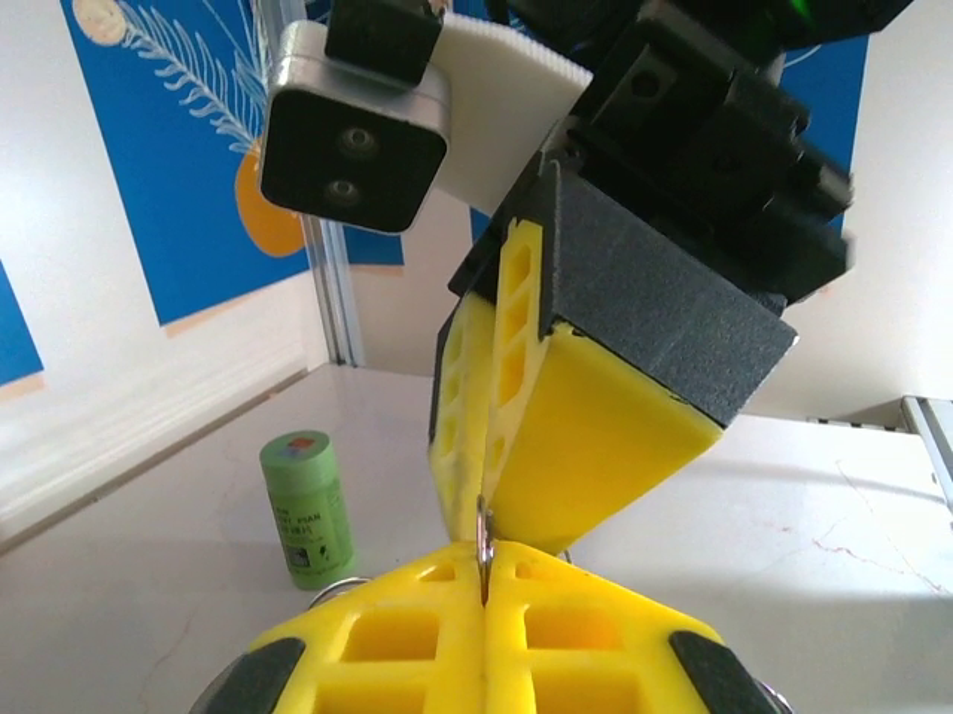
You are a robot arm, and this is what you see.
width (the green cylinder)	4.7 cm.
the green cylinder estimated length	11.2 cm.
